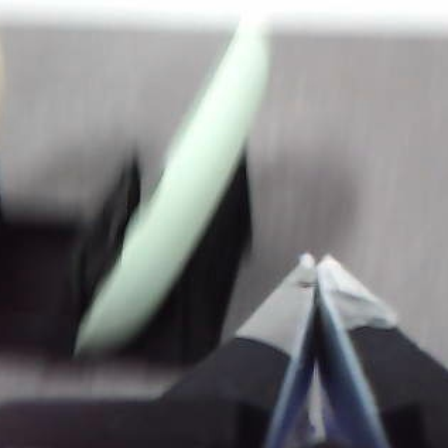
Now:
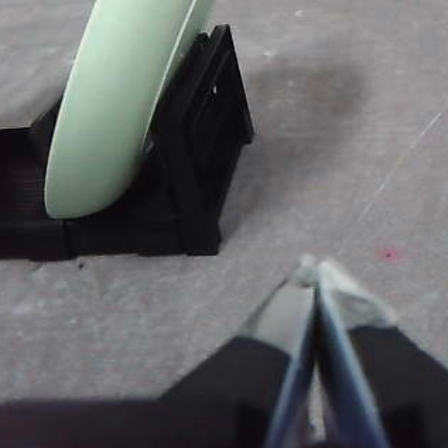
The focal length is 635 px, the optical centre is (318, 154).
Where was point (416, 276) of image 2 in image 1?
hidden
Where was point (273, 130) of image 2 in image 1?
[273, 236]
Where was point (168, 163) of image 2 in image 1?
[187, 294]
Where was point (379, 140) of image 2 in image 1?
[370, 259]
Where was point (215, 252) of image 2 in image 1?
hidden
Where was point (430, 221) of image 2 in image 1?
hidden
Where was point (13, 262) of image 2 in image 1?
[28, 358]
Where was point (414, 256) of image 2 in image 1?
hidden
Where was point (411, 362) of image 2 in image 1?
on the gripper
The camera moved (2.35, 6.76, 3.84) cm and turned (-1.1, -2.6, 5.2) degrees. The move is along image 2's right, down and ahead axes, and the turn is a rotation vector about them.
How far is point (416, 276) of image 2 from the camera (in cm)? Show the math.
Match in image 1: hidden, so can't triangulate
Depth by eye ~ 29.5 cm
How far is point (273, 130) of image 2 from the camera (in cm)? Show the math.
Match in image 1: (273, 236)
Lens distortion: small
Without the rotation = (273, 236) rotated by (1.1, 2.6, -5.2) degrees = (309, 226)
Shift in y = 226 - 130 = 96 px
Pixels from centre = 226 - 154 = 72 px
Depth = (focal length * move down - pixels from centre * move ahead) / shift = (635 * 6.76 - 72 * 3.84) / 96 = (4292.6 - 276.48) / 96 = 4016.12 / 96 = 41.8 cm
